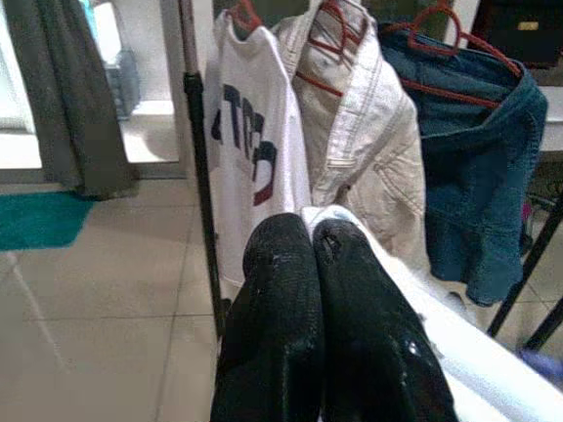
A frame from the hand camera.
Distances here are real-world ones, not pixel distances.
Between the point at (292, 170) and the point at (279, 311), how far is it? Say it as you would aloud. forty-two centimetres
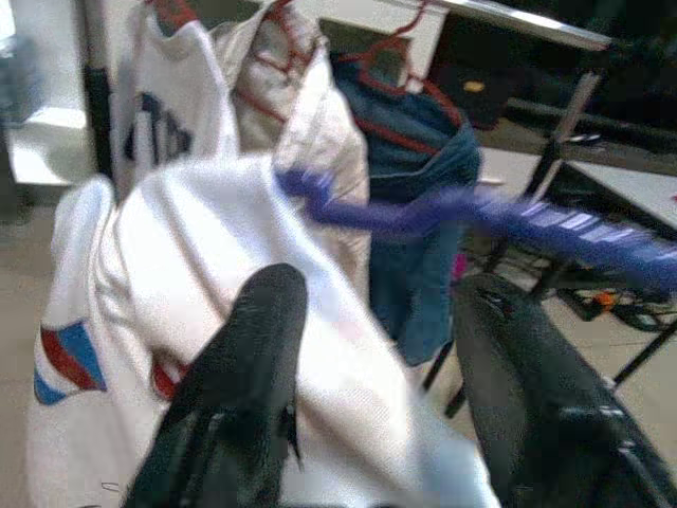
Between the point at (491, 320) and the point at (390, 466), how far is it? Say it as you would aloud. five centimetres
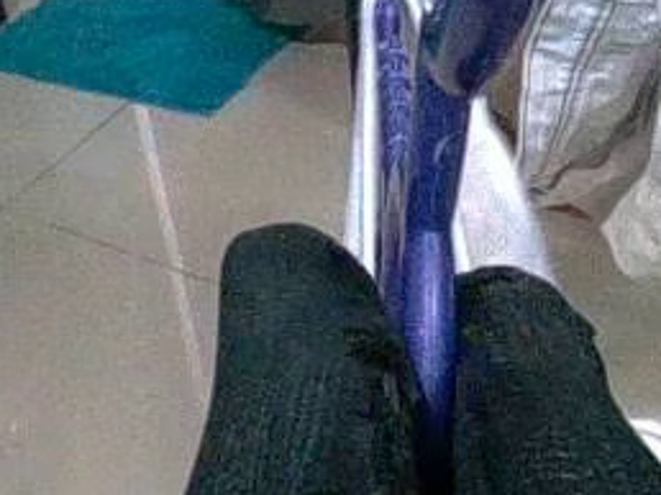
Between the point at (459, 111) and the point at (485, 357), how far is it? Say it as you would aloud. two centimetres
